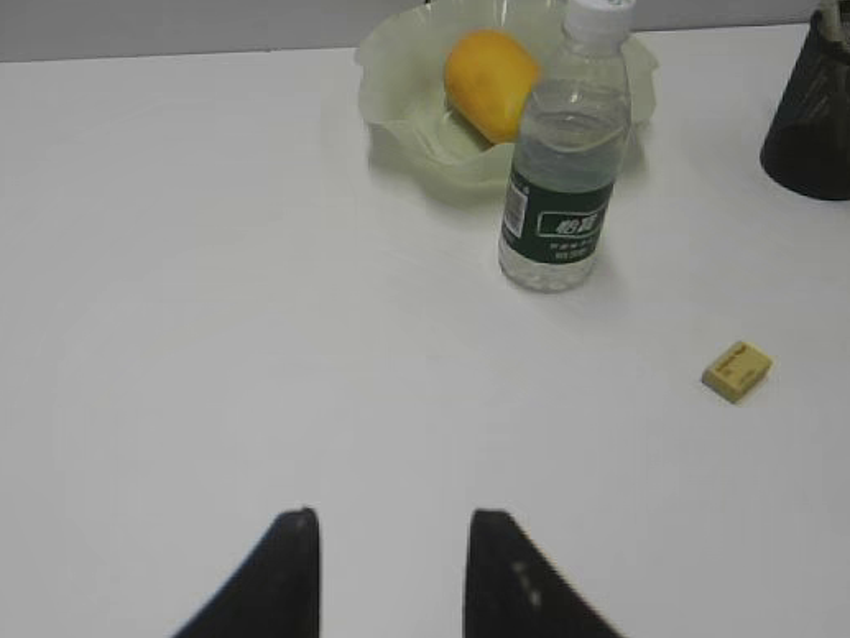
If I flick the bottle at x=572, y=142 sideways toward whichever left-or-right border of the image is closest, does it go right or left?
right
Which one, the bottle at x=572, y=142 or the yellow eraser, is not the rightmost of the two?
the bottle
After mirroring the image left-to-right, which would appear higher, the bottle at x=572, y=142 or the yellow eraser?
the bottle
